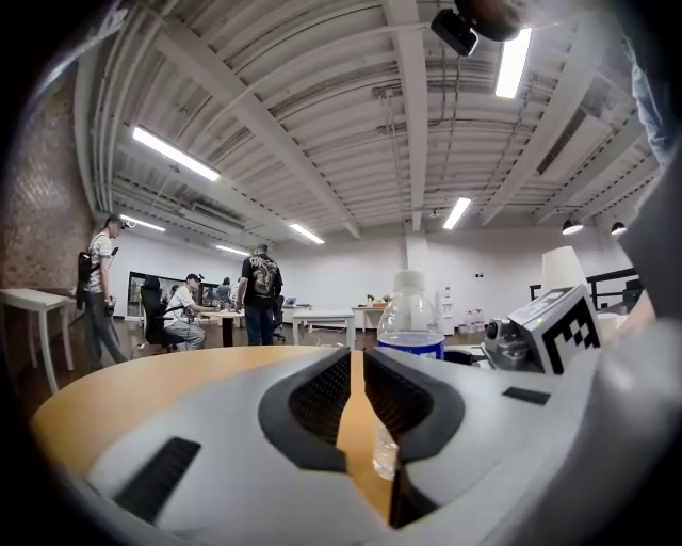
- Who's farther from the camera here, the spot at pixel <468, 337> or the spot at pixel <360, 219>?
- The spot at pixel <360, 219>.
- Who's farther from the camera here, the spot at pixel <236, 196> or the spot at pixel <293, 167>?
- The spot at pixel <236, 196>.
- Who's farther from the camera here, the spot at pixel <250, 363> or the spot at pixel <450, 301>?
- The spot at pixel <450, 301>.
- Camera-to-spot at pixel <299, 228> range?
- 2.96m.
